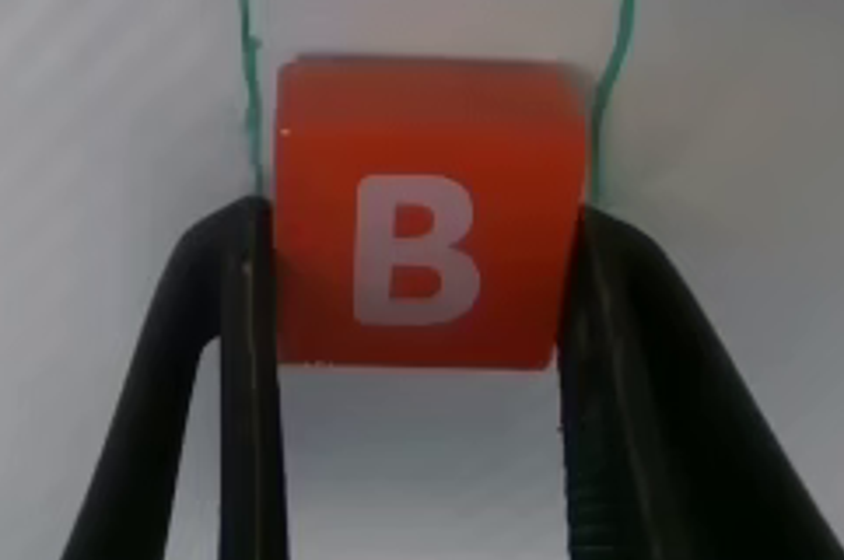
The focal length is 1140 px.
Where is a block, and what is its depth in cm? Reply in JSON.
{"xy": [429, 145], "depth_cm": 11.1}
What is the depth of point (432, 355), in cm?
12.5
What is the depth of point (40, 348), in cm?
14.5
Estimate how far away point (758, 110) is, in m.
0.122
